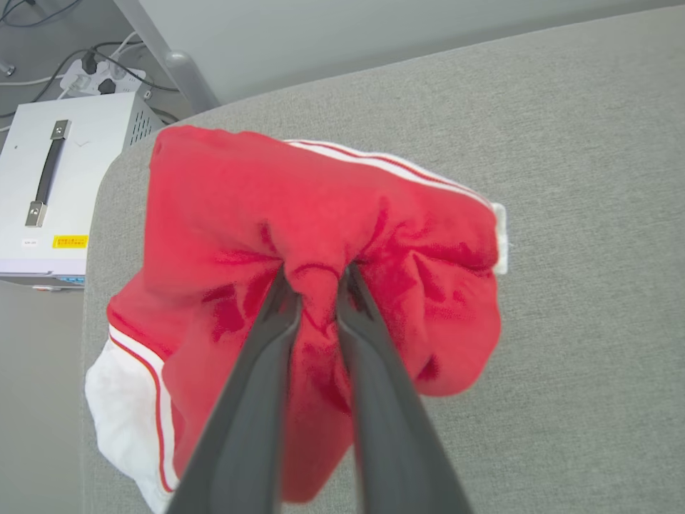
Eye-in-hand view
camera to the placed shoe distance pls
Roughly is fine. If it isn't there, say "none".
none
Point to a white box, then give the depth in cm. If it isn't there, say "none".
(56, 186), 53cm
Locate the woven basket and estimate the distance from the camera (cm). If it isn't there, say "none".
none
